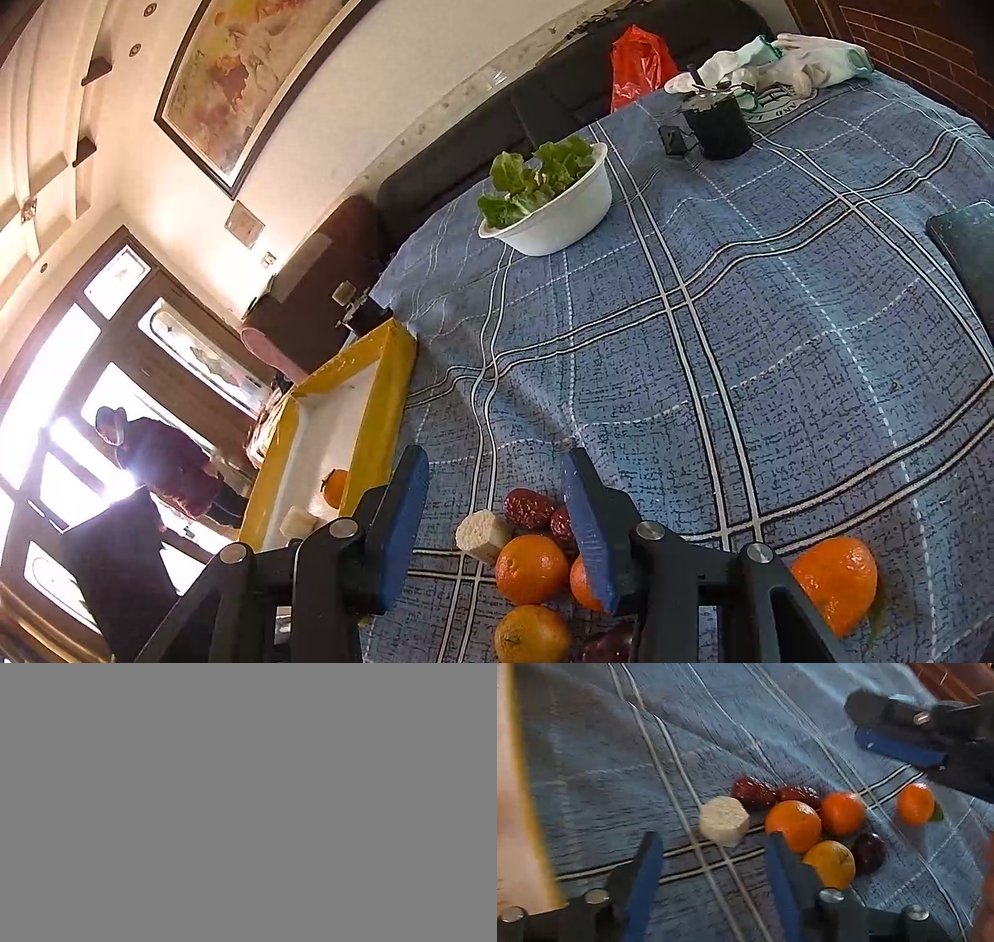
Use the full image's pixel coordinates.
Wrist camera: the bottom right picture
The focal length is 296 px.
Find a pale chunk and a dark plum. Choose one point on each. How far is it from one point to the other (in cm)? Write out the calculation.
Pale chunk: at (723, 821), depth ≈ 17.1 cm
Dark plum: at (868, 852), depth ≈ 16.9 cm
Difference in the image plane ≈ 9.9 cm
Depth difference = 17.1 − 16.9 = 0.2 cm
Straight-line distance = √(difference in the image plane² + depth difference²) = √(9.9² + 0.2²) = 9.9 cm
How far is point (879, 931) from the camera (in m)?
0.063
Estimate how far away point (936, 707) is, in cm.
9.9
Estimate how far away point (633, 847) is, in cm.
16.5
